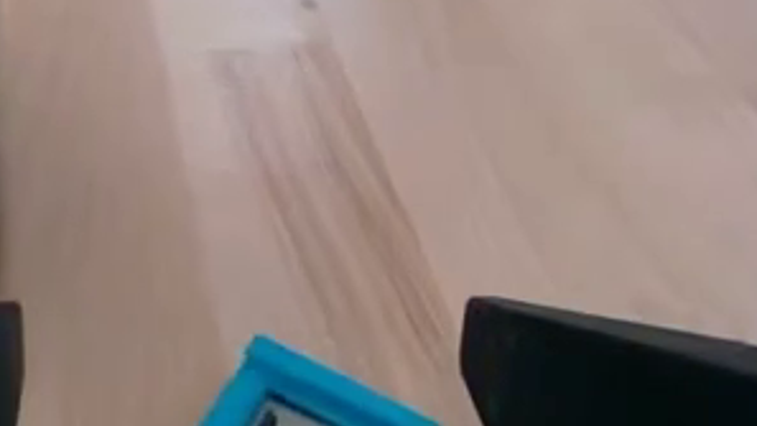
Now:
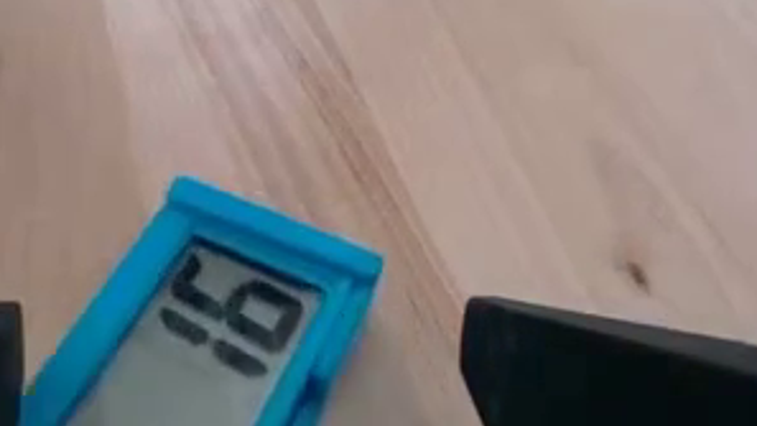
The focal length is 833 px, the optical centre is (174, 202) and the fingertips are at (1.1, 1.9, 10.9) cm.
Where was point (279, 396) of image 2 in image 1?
out of view
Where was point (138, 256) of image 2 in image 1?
[221, 410]
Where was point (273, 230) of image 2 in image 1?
[342, 392]
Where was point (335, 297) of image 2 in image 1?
out of view
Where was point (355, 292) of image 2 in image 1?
out of view
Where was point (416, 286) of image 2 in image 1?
out of view
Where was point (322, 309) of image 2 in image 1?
out of view
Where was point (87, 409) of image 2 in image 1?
out of view
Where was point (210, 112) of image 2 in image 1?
[279, 255]
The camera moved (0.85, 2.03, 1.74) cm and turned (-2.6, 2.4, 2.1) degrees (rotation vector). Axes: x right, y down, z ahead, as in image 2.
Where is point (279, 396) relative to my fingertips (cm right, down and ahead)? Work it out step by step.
Match in image 1: out of view, so can't triangulate
Depth: about 11.1 cm
Right of the camera = (x - centre x) * depth / focal length = (279 - 174) * 11.1 / 833 = 1.4 cm
Down from the camera = (y - centre y) * depth / focal length = (396 - 202) * 11.1 / 833 = 2.6 cm
Offset = (right, down, depth) - fingertips = (1.4, 2.6, 11.1) - (1.1, 1.9, 10.9) = (0.3, 0.7, 0.2) cm
Between the fingers? yes
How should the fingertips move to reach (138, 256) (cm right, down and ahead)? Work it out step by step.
Match in image 1: (221, 410)
Lens distortion: small
Without the rotation = (221, 410) rotated by (2.6, -2.4, -2.1) degrees = (193, 369)
Shift in y = 369 - 256 = 113 px
Pixels from centre = 369 - 202 = 167 px
Depth = (focal length * move down - pixels from centre * move ahead) / shift = (833 * 2.03 - 167 * 1.74) / 113 = (1690.99 - 290.58) / 113 = 1400.41 / 113 = 12.4 cm
Right of the camera = (x - centre x) * depth / focal length = (138 - 174) * 12.4 / 833 = -0.5 cm
Down from the camera = (y - centre y) * depth / focal length = (256 - 202) * 12.4 / 833 = 0.8 cm
Offset = (right, down, depth) - fingertips = (-0.5, 0.8, 12.4) - (1.1, 1.9, 10.9) = (-1.6, -1.1, 1.5) cm
Between the fingers? no
